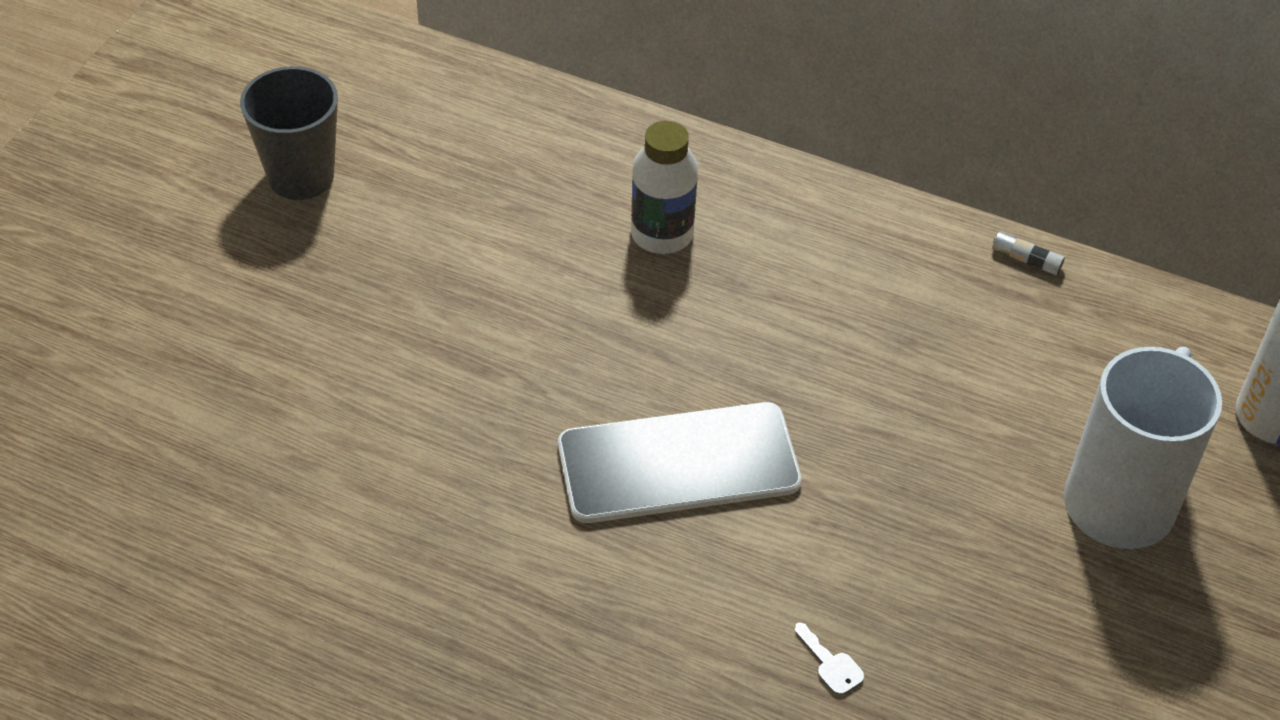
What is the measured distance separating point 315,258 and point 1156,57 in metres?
0.781

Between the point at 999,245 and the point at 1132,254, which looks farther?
the point at 1132,254

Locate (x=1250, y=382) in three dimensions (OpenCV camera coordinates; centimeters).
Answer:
(40.1, 1.5, 125.9)

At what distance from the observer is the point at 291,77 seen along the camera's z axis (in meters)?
1.377

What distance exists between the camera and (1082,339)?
1.330 meters

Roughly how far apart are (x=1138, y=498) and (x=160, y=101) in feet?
2.564

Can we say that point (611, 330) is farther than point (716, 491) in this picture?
Yes

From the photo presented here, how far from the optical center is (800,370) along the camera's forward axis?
1306 mm

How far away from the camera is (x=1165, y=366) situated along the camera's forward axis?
3.884 ft

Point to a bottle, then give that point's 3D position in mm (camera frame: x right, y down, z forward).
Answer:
[664, 190], at (17, -117, 1322)

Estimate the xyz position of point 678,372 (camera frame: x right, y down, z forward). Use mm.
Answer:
(26, 9, 1302)

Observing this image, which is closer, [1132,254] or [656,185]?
[656,185]

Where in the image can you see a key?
[832,665]

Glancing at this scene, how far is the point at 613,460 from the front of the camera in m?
1.243

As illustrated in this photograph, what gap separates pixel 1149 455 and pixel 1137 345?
0.199 meters

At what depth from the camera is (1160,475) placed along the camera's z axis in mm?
1158

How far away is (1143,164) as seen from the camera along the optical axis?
1.774m

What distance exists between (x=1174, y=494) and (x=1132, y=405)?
0.221ft

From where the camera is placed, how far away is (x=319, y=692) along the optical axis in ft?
3.738
